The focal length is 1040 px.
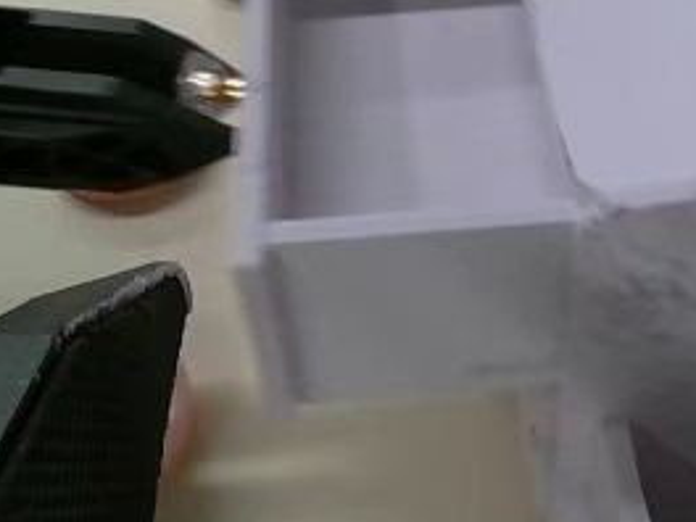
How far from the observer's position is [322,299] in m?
0.198

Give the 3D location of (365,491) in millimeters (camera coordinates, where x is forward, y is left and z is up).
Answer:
(277, -5, -60)

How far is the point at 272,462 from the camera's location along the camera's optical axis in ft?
0.939

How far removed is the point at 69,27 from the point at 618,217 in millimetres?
137

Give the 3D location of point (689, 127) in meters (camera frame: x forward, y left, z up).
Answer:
(0.181, -0.062, 0.024)

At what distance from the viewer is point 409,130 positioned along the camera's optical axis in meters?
0.257

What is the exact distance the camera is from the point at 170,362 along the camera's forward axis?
0.330 ft

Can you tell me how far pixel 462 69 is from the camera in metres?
0.270

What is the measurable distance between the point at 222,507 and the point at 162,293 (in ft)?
0.625

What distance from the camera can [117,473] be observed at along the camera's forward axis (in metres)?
0.084

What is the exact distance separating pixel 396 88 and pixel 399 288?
0.087 metres

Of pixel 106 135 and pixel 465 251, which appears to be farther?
pixel 106 135

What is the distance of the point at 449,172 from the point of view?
24.4 centimetres

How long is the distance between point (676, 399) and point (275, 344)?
0.266ft

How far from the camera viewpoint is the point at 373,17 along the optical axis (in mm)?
289

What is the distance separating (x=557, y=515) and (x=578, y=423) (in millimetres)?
41

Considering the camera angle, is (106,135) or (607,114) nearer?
(607,114)

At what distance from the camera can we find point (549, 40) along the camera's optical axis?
0.203m

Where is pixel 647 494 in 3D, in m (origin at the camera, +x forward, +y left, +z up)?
(0.226, -0.066, -0.051)

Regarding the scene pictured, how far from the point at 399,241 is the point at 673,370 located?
0.061m
